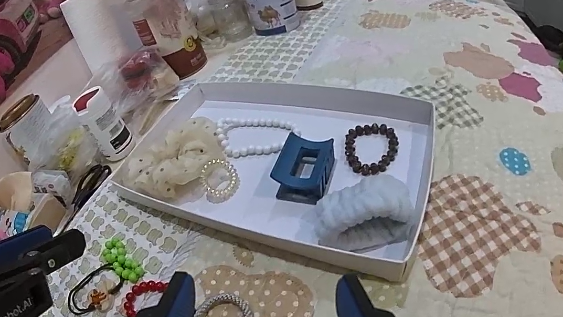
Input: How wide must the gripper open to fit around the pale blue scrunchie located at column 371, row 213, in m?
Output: The pale blue scrunchie located at column 371, row 213: about 0.054 m.
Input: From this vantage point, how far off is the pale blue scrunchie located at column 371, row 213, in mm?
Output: That's 229 mm.
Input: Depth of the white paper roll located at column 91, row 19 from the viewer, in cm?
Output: The white paper roll located at column 91, row 19 sits about 43.6 cm away.
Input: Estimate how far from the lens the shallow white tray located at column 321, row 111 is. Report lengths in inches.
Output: Its depth is about 15.5 in.
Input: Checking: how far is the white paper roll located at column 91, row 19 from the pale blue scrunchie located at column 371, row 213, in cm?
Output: That's roughly 53.4 cm.
